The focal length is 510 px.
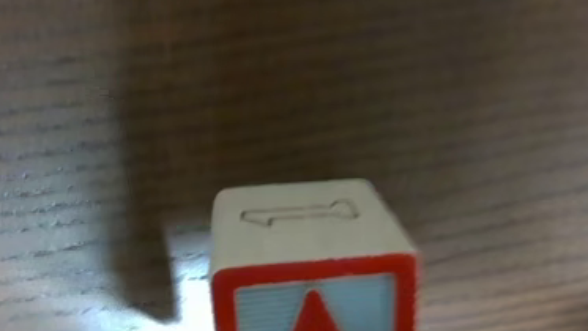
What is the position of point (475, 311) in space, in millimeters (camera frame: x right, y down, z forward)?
(39, 32, 111)

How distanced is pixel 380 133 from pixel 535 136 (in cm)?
3.1

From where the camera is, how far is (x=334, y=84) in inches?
3.59

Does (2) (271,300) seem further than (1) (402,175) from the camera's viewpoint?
No

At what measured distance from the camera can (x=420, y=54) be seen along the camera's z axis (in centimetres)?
9.1

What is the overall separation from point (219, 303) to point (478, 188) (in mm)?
57

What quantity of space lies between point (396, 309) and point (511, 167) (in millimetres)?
43

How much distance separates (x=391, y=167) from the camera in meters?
0.10

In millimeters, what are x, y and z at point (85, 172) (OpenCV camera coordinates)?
(-37, 1, 90)

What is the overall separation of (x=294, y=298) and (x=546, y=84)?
2.45 inches

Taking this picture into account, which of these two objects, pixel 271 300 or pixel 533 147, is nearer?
pixel 271 300

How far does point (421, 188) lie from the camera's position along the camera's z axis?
0.10m

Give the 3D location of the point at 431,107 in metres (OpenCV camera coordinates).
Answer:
(0.025, -0.010, 0.095)

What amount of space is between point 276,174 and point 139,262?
0.104 ft

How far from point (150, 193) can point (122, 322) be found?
0.03 meters

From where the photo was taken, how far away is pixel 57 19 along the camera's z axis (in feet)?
0.27

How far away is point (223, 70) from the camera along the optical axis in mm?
88

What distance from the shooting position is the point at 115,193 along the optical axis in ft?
0.30

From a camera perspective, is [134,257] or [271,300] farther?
[134,257]

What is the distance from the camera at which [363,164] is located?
0.10 m

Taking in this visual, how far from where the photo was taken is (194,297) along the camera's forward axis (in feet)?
0.33
